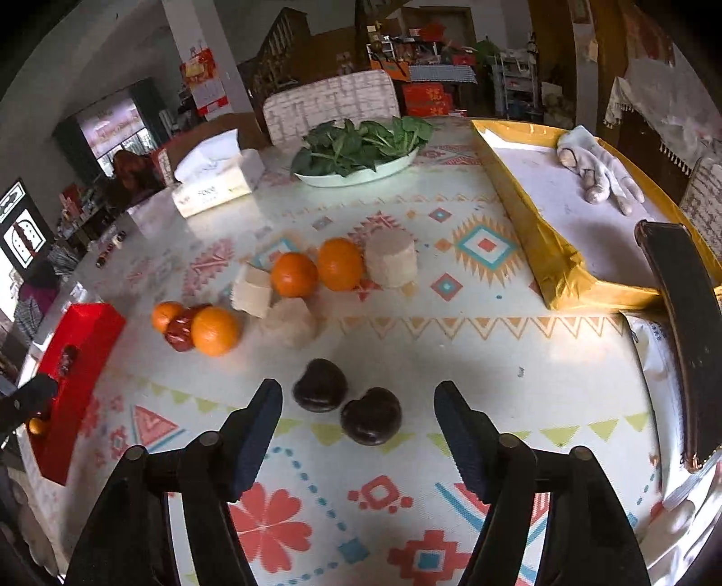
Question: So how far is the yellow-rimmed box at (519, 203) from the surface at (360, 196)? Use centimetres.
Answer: 16.7 cm

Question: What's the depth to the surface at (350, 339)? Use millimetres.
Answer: 170 mm

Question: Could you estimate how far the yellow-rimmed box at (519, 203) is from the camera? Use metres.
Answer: 0.168 m

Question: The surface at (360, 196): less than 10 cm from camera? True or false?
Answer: False

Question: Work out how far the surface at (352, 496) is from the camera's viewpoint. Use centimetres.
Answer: 11.2 cm

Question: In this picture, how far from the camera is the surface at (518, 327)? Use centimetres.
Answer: 14.7 cm

